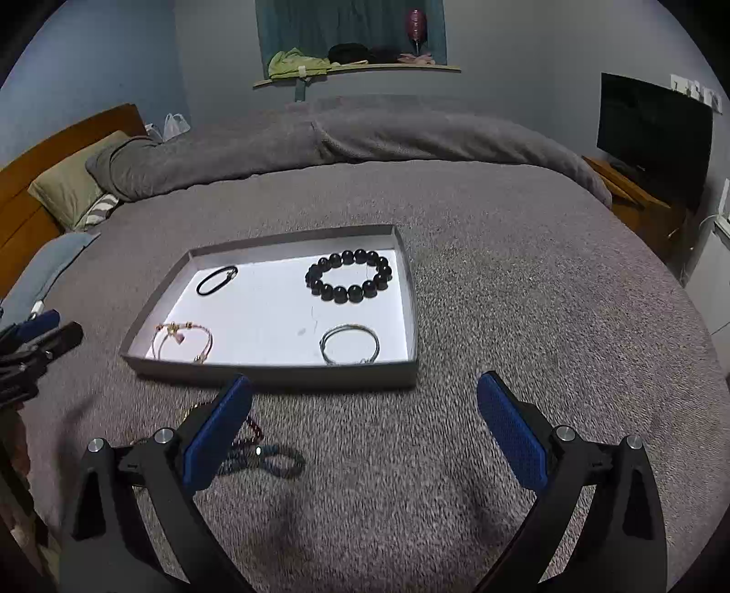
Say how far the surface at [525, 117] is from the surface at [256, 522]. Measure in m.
2.690 metres
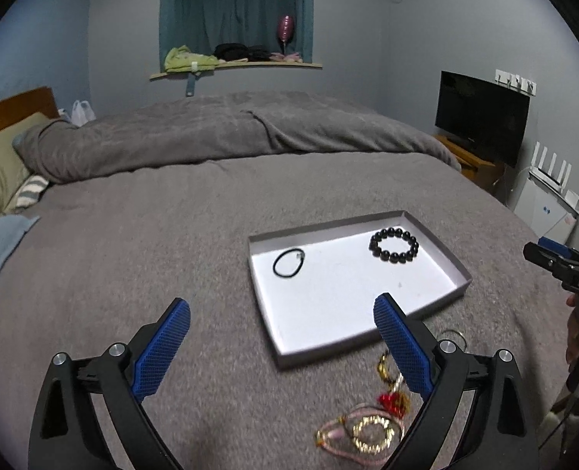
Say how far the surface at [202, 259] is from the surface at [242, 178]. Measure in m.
0.289 metres
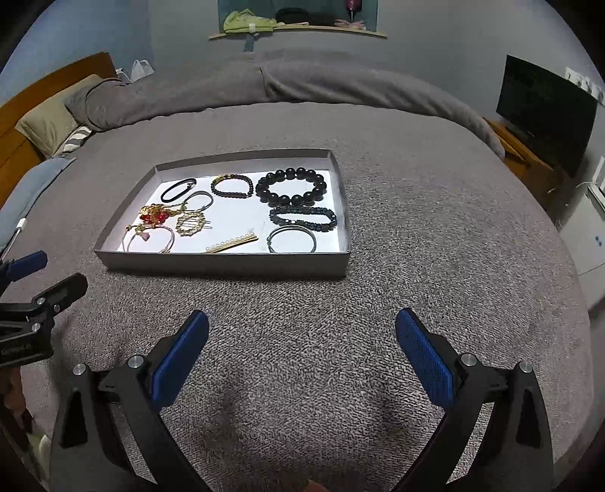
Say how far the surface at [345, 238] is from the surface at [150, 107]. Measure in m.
0.912 metres
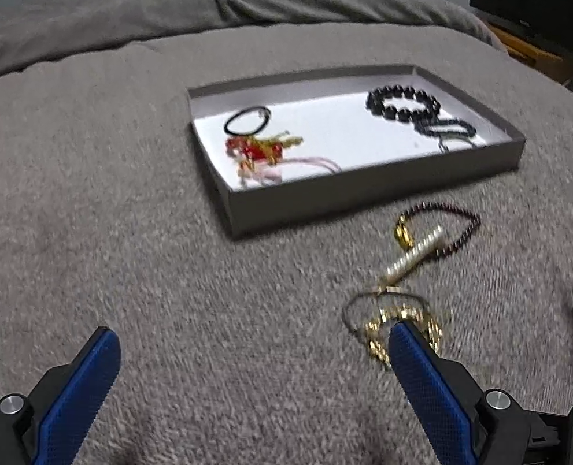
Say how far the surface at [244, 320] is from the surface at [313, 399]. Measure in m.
0.056 metres
